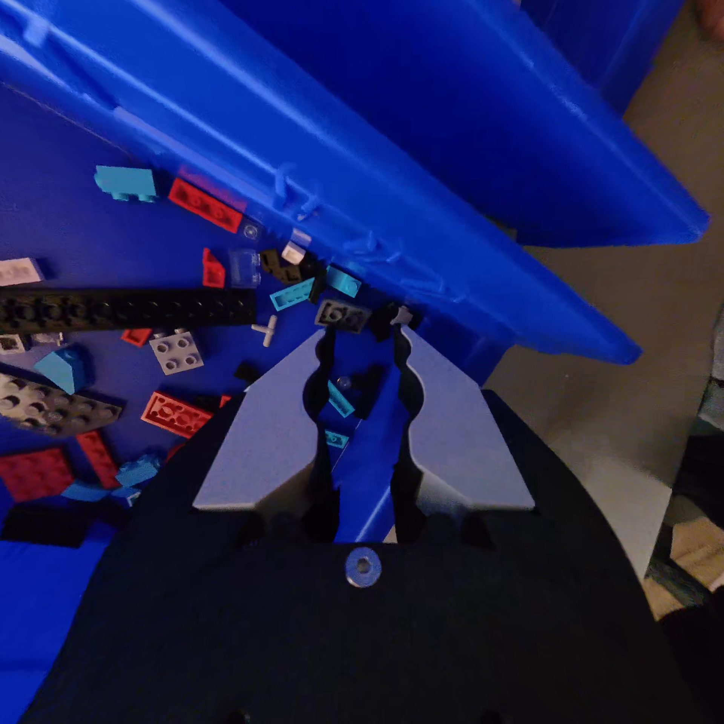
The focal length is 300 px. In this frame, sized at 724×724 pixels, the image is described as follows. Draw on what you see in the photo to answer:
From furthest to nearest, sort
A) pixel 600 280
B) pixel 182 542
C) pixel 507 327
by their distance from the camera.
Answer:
pixel 600 280, pixel 507 327, pixel 182 542

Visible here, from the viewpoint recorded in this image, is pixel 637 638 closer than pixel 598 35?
Yes

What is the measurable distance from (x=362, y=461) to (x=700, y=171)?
271 mm

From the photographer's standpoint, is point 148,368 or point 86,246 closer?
point 86,246

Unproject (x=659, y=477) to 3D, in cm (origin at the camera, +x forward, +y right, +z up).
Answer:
(30.5, 29.9, -11.6)

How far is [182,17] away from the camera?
1.32 inches

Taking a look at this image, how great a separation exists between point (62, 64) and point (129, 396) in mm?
122

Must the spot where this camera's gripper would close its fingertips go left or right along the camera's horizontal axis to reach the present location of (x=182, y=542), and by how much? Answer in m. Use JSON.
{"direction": "left", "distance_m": 0.034}

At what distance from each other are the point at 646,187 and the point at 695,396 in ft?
1.079

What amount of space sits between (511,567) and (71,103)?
151mm

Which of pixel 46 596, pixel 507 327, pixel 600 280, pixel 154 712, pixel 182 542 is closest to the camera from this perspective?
pixel 154 712

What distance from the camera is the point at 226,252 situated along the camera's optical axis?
129mm

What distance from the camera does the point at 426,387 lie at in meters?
0.095

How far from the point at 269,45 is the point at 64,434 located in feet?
0.556

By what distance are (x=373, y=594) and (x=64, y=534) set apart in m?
0.184

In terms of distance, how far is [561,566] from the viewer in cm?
5.4

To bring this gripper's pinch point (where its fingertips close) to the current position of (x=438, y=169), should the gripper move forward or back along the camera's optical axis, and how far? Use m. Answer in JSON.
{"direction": "back", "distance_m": 0.054}

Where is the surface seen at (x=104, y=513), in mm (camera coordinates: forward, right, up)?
(153, -130, -76)

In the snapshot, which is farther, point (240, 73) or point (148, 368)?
point (148, 368)

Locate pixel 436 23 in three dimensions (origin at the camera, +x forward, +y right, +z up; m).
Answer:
(0.046, 0.011, 0.052)

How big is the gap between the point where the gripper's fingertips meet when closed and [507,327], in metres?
0.072

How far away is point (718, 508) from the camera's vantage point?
10.66 inches

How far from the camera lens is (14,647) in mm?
118

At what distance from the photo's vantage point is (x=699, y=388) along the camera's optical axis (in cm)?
26.9

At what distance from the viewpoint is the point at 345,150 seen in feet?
0.143

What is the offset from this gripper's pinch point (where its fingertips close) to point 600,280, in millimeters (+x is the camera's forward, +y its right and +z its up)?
(43, 154, 36)

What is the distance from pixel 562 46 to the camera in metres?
0.122
